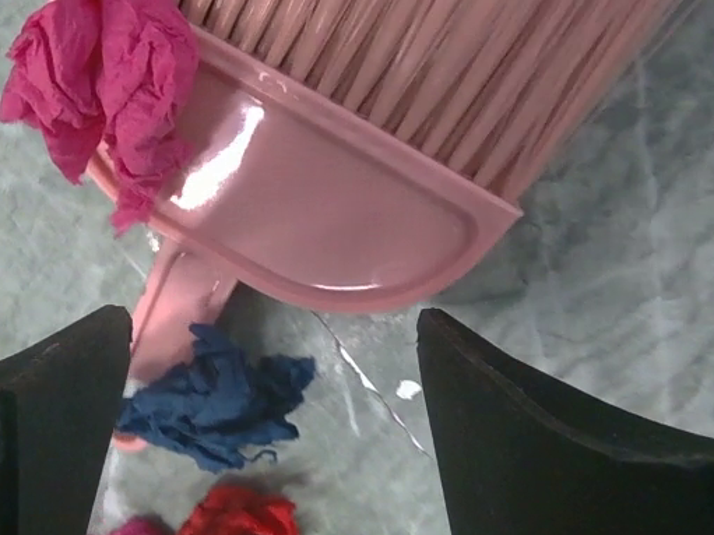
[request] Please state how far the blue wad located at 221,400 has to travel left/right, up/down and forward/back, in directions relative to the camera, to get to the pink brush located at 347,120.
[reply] 3.2 centimeters to the right, then 7.0 centimeters up, then 2.6 centimeters back.
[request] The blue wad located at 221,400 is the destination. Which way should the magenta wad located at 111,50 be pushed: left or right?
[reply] Right.
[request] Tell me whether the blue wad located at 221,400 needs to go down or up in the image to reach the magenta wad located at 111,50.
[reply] Up.
